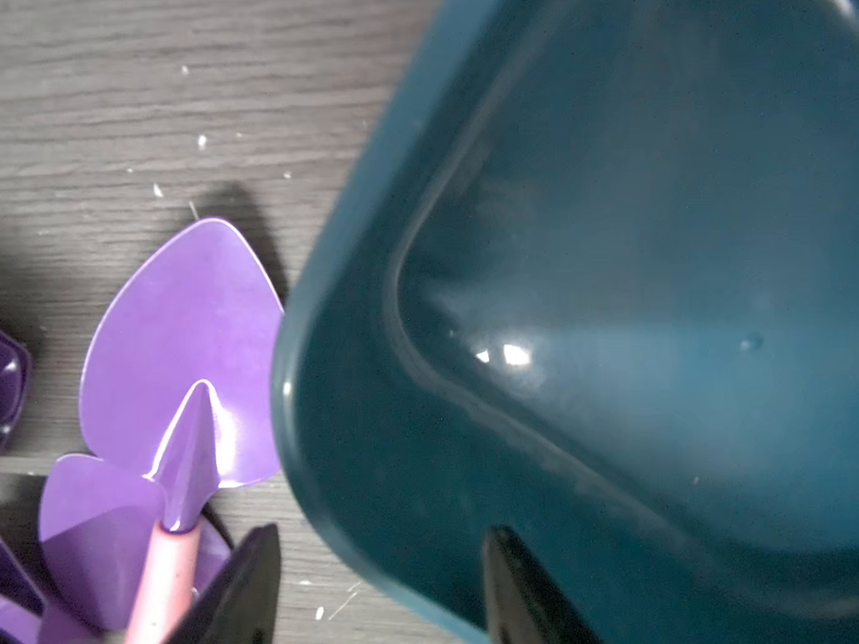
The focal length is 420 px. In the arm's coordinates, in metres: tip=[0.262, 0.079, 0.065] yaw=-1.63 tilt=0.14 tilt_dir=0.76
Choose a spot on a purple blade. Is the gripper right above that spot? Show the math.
Purple blade: at (188, 326)
Spot straight below the gripper: (407, 408)
Offset right in the picture ≈ -0.074 m
Offset up in the picture ≈ 0.025 m
Picture right, in the arm's axes = (cos(yaw), sin(yaw)) = (cos(-1.63), sin(-1.63)) = (-0.059, -0.998)
Picture up, in the arm's axes = (-sin(yaw), cos(yaw)) = (0.998, -0.059)
Move = offset right × picture right + offset up × picture up = -0.074 × (-0.059, -0.998) + 0.025 × (0.998, -0.059) = (0.029, 0.072) m
New position = tip + move = (0.262, 0.079) + (0.029, 0.072) = (0.291, 0.151) m
Distance to move = √(0.029² + 0.072²) = 0.078 m
Lined up (within 0.02 m)? 0.078 ≥ 0.02, so no
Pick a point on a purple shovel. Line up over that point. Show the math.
Purple shovel: at (176, 371)
Spot straight below the gripper: (407, 408)
Offset right in the picture ≈ -0.081 m
Offset up in the picture ≈ 0.009 m
Picture right, in the arm's axes = (cos(yaw), sin(yaw)) = (cos(-1.63), sin(-1.63)) = (-0.059, -0.998)
Picture up, in the arm's axes = (-sin(yaw), cos(yaw)) = (0.998, -0.059)
Move = offset right × picture right + offset up × picture up = -0.081 × (-0.059, -0.998) + 0.009 × (0.998, -0.059) = (0.014, 0.080) m
New position = tip + move = (0.262, 0.079) + (0.014, 0.080) = (0.276, 0.159) m
Distance to move = √(0.014² + 0.080²) = 0.081 m
Lined up already (within 0.02 m)? 0.081 ≥ 0.02, so no
